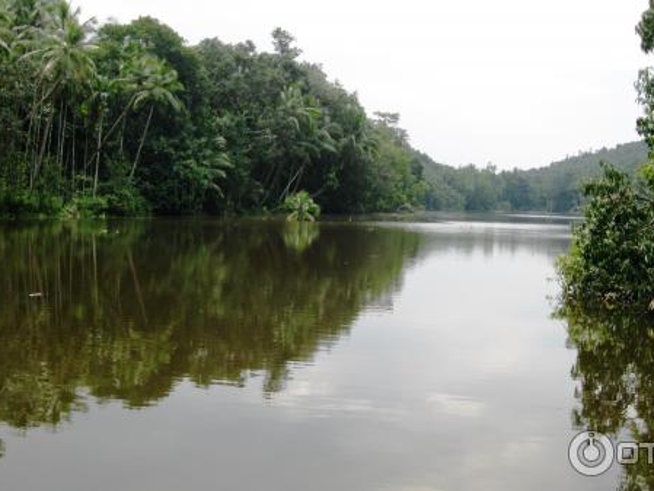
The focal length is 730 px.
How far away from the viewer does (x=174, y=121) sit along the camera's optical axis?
49.4 metres

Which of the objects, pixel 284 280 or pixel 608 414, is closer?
pixel 608 414

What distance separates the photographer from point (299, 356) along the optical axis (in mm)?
8976

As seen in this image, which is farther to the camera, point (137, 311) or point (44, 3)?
point (44, 3)

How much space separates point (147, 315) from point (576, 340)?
6.49 meters

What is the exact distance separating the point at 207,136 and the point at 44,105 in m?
13.8

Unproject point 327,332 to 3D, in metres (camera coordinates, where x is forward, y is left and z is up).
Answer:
(10.63, 0.00, -1.27)

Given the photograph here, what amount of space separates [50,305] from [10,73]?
25.9 metres

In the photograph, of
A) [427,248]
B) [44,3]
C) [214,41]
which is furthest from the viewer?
[214,41]

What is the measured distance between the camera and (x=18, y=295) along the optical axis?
1242 centimetres

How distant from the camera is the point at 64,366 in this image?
7.86m

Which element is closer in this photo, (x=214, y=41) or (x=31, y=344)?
(x=31, y=344)

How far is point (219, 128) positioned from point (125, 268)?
122 ft

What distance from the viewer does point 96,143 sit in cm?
4559

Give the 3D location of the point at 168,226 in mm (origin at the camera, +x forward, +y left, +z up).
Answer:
(35914, 7754, 926)

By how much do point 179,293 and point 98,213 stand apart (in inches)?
1245

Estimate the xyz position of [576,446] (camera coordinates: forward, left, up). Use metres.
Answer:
(6.06, -2.09, -1.69)

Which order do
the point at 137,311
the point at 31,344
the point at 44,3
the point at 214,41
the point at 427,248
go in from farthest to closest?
the point at 214,41 > the point at 44,3 > the point at 427,248 > the point at 137,311 > the point at 31,344

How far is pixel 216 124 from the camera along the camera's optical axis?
172 feet

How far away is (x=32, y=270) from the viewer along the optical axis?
15.7 metres

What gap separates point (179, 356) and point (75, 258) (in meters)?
11.0

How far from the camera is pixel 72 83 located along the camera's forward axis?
37.9m

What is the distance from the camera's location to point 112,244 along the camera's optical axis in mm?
23615
